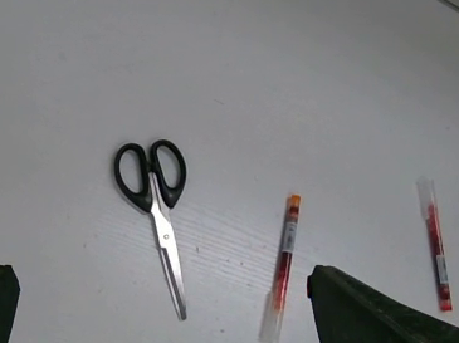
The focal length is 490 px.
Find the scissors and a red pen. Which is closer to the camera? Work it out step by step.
Scissors: at (157, 196), depth ≈ 42.5 cm
Red pen: at (425, 186), depth ≈ 53.0 cm
Compare the depths: 42.5 < 53.0
Closer: scissors
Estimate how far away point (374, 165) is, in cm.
51.4
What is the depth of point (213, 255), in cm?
43.3
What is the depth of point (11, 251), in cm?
38.0
